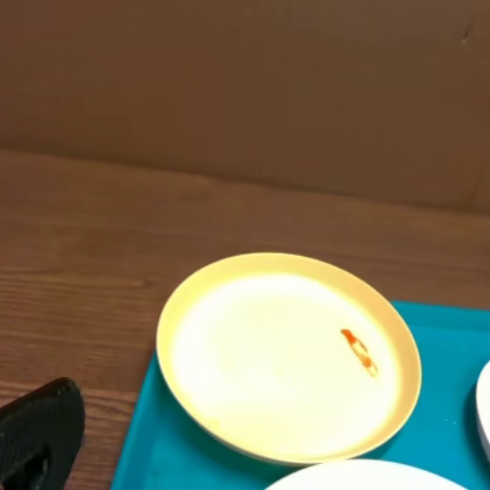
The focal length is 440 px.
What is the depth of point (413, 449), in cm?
28.1
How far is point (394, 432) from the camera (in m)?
0.268
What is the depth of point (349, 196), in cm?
62.3
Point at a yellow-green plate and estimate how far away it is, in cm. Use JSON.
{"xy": [287, 350], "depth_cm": 32.9}
